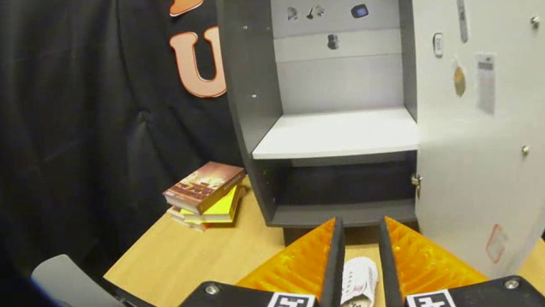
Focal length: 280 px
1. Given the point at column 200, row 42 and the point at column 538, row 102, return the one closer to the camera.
The point at column 538, row 102.
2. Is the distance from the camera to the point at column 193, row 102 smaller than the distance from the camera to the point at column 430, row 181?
No.
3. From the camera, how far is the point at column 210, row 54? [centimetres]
93.6 cm.
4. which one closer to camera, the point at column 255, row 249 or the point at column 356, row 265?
The point at column 356, row 265.
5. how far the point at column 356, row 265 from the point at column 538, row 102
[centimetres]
51.4 cm.
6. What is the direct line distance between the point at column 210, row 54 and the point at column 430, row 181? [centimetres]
85.5 cm.
